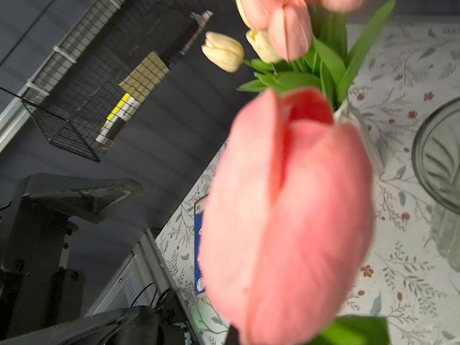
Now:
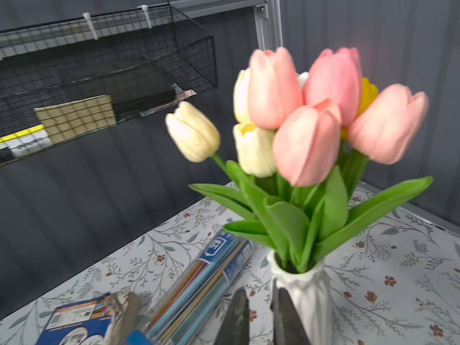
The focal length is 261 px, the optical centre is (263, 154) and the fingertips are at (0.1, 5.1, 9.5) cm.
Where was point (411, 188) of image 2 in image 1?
[380, 18]
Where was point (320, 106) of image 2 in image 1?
out of view
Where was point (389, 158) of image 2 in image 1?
[355, 4]
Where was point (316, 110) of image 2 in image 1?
[282, 8]
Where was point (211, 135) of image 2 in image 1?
[235, 47]
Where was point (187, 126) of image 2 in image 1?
[217, 49]
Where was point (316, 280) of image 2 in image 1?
[345, 114]
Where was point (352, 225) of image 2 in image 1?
[350, 66]
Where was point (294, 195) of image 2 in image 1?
[302, 65]
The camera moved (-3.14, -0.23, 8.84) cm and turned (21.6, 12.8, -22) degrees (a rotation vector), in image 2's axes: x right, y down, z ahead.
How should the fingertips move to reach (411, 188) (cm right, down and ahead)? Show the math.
Match in image 1: (380, 18)
Lens distortion: small
With the camera's turn undone = (380, 18) rotated by (-21.6, -12.8, 22) degrees = (328, 165)
Disparity in x = 328 − 411 = -83 px
Pixels from centre = 328 − 263 = 65 px
Depth = (focal length × move right − pixels from centre × move ahead) ÷ disparity = (261 × (-3.14) − 65 × 8.84) ÷ (-83) = (-819.54 − 574.6) ÷ (-83) = -1394.14 ÷ (-83) = 16.8 cm
Right of the camera = (x − centre x) × depth ÷ focal length = (411 − 263) × 16.8 ÷ 261 = 9.5 cm
Down from the camera = (y − centre y) × depth ÷ focal length = (188 − 154) × 16.8 ÷ 261 = 2.2 cm
From the fingertips = (right, down, depth) − fingertips = (9.5, 2.2, 16.8) − (0.1, 5.1, 9.5) = (9.4, -2.9, 7.3) cm
Between the fingers? no
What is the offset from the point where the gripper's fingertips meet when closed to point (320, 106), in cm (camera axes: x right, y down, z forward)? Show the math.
Match in image 1: out of view, so can't triangulate
Estimated depth ≈ 14.0 cm
Right of the camera ≈ 3.1 cm
Down from the camera ≈ -2.4 cm
From the fingertips = (right, down, depth) − fingertips = (3.1, -2.4, 14.0) − (0.1, 5.1, 9.5) = (3.0, -7.5, 4.5) cm
Between the fingers? no
